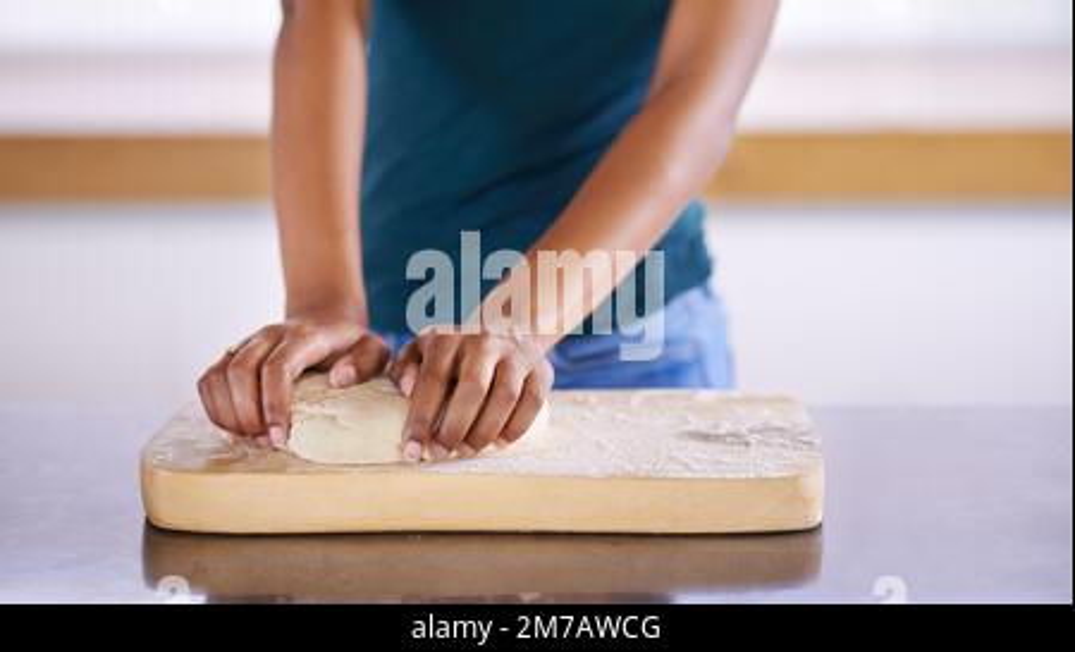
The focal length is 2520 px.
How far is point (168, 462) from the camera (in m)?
1.562
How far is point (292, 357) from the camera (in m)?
1.598
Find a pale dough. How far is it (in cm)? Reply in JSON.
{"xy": [359, 423], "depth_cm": 155.0}
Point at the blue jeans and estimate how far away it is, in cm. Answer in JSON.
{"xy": [670, 366], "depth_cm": 199.9}
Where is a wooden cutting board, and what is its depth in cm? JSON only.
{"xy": [519, 490], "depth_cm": 151.9}
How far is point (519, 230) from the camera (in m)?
2.039
